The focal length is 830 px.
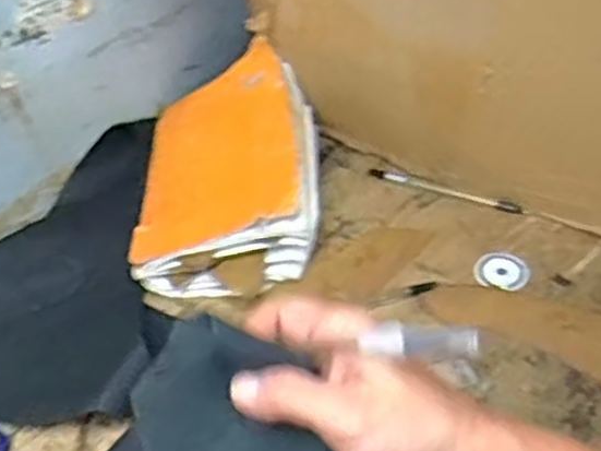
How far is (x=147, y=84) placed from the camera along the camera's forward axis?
0.761m

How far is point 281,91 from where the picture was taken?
68.5cm

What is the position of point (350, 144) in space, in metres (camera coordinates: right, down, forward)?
(0.046, -0.074, 0.761)

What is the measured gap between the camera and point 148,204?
67.5 centimetres

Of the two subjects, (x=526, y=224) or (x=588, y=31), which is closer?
(x=588, y=31)

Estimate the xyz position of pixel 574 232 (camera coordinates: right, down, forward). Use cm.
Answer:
(22.1, 0.5, 66.3)

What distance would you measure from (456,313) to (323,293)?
10.4 centimetres

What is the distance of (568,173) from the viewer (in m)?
0.634

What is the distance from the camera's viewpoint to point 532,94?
1.957ft

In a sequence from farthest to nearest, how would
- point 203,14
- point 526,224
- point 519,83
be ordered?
point 203,14, point 526,224, point 519,83

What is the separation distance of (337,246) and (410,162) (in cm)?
10.2

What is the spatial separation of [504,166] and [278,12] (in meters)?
0.217

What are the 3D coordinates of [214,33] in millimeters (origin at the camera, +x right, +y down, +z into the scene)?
(-80, -179, 782)

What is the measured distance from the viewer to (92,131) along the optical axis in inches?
29.01

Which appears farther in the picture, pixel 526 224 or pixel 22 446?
pixel 526 224

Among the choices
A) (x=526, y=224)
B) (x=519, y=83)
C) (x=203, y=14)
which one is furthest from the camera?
(x=203, y=14)

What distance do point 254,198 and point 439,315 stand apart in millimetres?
165

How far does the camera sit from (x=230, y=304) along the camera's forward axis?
0.647 meters

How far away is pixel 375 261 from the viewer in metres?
0.663

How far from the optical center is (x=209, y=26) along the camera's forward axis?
0.777m

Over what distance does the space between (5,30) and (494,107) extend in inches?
14.72

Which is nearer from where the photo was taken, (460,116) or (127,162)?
(460,116)

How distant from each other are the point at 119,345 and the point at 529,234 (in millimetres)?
337
